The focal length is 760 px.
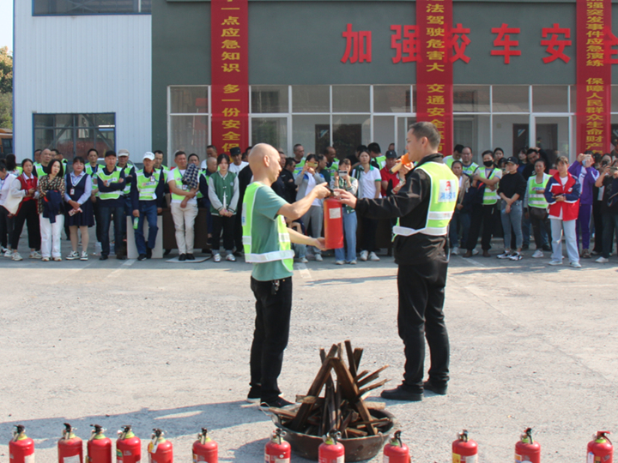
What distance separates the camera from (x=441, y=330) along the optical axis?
19.8 feet

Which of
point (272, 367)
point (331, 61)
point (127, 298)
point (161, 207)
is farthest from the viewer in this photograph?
point (331, 61)

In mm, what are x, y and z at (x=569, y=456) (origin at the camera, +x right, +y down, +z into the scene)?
(1649, 1426, 4920)

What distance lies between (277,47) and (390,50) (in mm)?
2685

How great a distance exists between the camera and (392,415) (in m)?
5.15

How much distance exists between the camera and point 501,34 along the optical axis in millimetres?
18131

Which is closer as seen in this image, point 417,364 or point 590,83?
point 417,364

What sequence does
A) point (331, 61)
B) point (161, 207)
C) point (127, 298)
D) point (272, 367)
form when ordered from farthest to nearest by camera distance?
point (331, 61)
point (161, 207)
point (127, 298)
point (272, 367)

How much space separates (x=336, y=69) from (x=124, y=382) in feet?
42.5

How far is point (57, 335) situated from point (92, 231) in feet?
38.0

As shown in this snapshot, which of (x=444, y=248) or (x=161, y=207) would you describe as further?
(x=161, y=207)

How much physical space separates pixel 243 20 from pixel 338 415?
14.3 metres

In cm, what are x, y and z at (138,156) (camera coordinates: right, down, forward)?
(-604, -266, 2649)

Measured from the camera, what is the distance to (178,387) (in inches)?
244

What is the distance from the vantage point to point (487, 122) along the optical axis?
18589 millimetres

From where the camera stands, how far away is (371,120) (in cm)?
1828

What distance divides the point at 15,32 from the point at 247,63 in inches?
461

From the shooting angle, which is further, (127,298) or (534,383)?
(127,298)

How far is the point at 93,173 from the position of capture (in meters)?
13.9

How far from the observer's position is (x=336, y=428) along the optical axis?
4679 mm

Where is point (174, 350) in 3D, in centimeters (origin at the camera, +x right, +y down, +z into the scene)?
(-132, 116, 741)

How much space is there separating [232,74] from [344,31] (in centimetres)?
286

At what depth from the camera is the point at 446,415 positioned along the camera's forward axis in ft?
18.5
